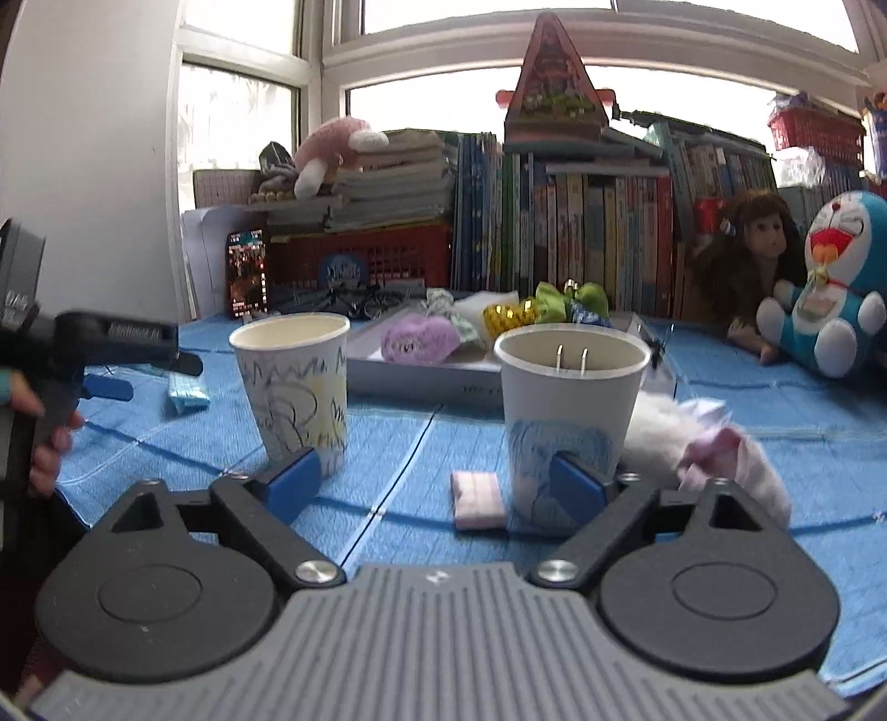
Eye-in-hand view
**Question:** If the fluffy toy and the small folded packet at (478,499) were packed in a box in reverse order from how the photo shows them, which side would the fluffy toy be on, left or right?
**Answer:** Left

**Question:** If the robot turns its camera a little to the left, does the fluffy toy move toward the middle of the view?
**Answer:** No

